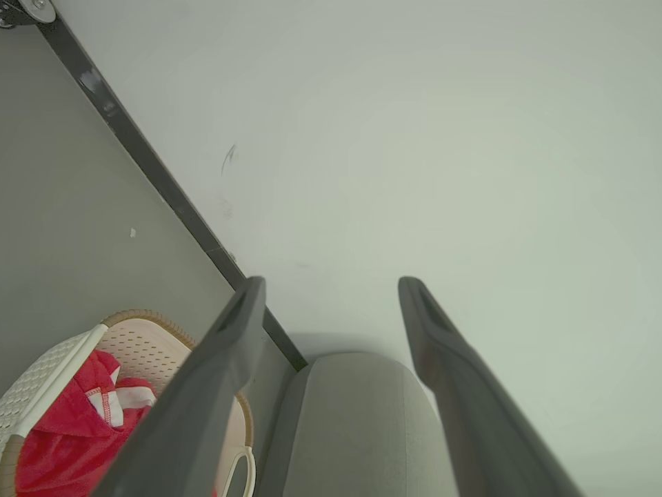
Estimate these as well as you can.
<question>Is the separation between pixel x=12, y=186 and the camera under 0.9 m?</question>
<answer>Yes.</answer>
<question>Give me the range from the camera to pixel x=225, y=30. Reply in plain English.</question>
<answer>It's roughly 0.477 m from the lens.</answer>
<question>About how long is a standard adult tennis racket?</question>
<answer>About 69 cm (27 inches)</answer>
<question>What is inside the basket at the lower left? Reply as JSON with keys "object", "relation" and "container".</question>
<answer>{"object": "red cloth", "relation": "in", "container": "basket"}</answer>
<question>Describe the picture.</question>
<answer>Two dark gripper fingers point toward a pale wall with a dark baseboard, with a grey rounded object below and a woven-look basket holding red fabric at the lower left.</answer>
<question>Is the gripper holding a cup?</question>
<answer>No, there is nothing between the gripper's fingers.</answer>
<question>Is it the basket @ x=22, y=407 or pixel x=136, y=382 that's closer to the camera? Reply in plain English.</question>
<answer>The nearer one is the basket @ x=22, y=407.</answer>
